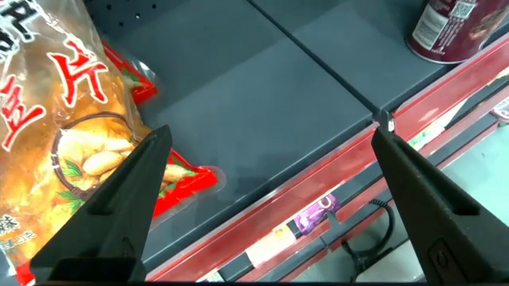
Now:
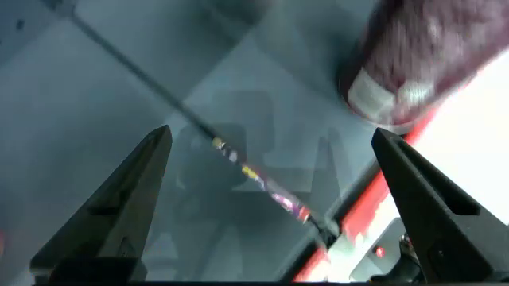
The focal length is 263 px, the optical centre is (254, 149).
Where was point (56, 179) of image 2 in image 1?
[204, 60]
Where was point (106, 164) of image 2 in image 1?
[238, 56]
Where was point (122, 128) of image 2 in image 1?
[252, 39]
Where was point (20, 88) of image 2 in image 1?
[193, 11]
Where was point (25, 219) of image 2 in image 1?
[181, 77]
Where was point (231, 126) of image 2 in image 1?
[327, 47]
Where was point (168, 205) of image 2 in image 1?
[274, 83]
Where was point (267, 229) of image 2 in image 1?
[341, 106]
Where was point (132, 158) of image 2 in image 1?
on the gripper
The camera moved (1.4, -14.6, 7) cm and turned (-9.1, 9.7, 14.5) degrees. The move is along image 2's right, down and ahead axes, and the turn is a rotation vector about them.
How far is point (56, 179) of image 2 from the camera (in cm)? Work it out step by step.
In image 1: (204, 60)
Lens distortion: small
Corrected for the turn = (204, 60) rotated by (9.1, -9.7, -14.5) degrees = (121, 28)
Shift in y = 28 - 179 = -151 px
Pixels from centre = 28 - 149 = -121 px
Depth = (focal length * move down - pixels from centre * move ahead) / shift = (263 * (-14.6) - (-121) * 7) / (-151) = (-3839.8 - (-847)) / (-151) = -2992.8 / (-151) = 19.8 cm
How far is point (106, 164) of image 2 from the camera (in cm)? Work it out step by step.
In image 1: (238, 56)
Lens distortion: small
Corrected for the turn = (238, 56) rotated by (9.1, -9.7, -14.5) degrees = (159, 16)
Shift in y = 16 - 164 = -148 px
Pixels from centre = 16 - 149 = -133 px
Depth = (focal length * move down - pixels from centre * move ahead) / shift = (263 * (-14.6) - (-133) * 7) / (-148) = (-3839.8 - (-931)) / (-148) = -2908.8 / (-148) = 19.7 cm
